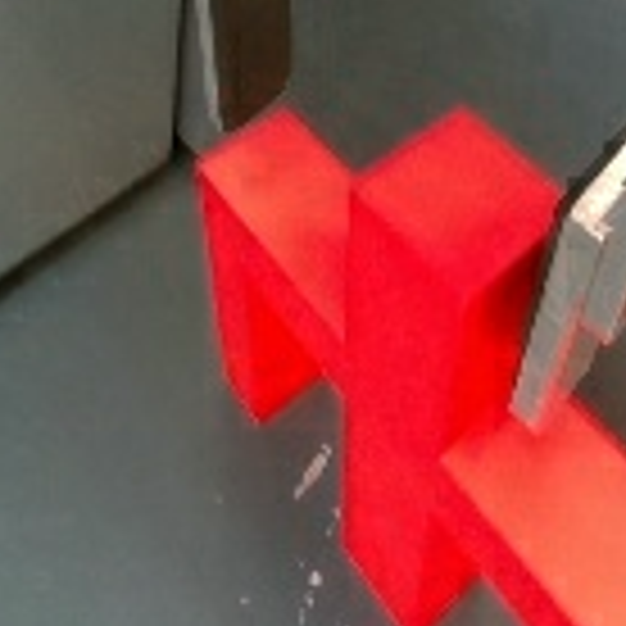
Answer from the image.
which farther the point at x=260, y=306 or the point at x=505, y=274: the point at x=260, y=306
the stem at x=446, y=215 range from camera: 12.9 cm
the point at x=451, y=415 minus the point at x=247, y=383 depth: -8.7 cm
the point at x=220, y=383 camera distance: 24.1 cm
